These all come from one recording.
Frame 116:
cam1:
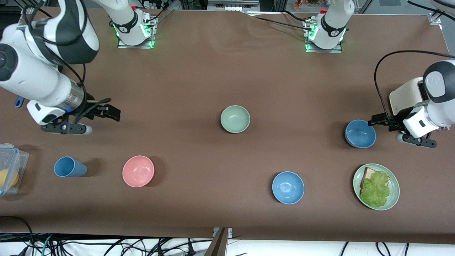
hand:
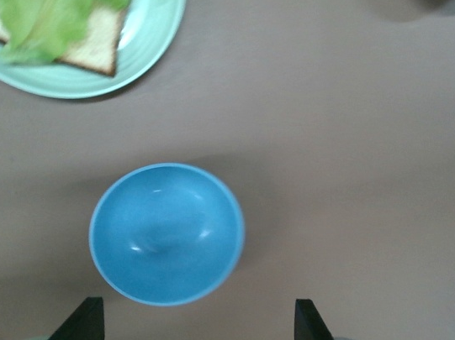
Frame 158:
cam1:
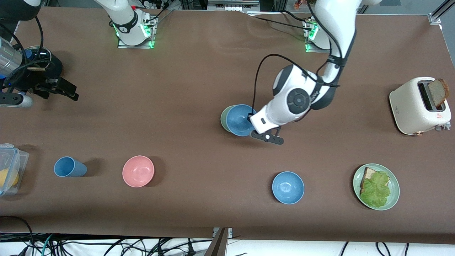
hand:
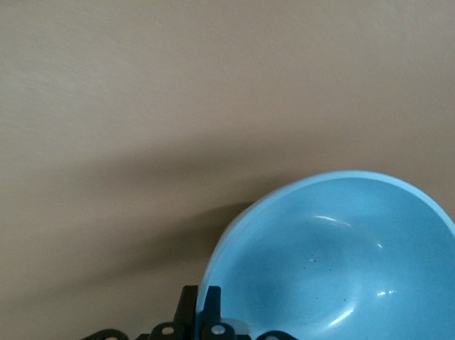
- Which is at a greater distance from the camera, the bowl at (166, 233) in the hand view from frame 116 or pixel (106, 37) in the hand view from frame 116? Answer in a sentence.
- The farther one is the bowl at (166, 233) in the hand view from frame 116.
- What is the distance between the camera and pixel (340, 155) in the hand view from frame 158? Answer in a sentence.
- Pixel (340, 155) in the hand view from frame 158 sits about 11.7 in away.
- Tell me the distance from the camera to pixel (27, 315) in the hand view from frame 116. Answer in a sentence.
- Its depth is about 12.8 in.
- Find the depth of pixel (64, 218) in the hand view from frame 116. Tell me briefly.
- Depth: 12.5 in.
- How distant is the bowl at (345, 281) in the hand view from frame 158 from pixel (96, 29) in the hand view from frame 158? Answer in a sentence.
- I get 9.2 in.
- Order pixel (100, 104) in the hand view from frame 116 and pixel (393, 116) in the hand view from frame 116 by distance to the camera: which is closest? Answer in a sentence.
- Pretty sure it's pixel (100, 104) in the hand view from frame 116.
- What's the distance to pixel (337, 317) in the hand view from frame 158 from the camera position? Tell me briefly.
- About 7.4 in from the camera.
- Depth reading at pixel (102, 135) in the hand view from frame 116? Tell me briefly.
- Estimated at 12.3 in.
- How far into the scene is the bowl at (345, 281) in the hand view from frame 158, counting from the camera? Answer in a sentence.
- It's roughly 7.4 in from the lens.
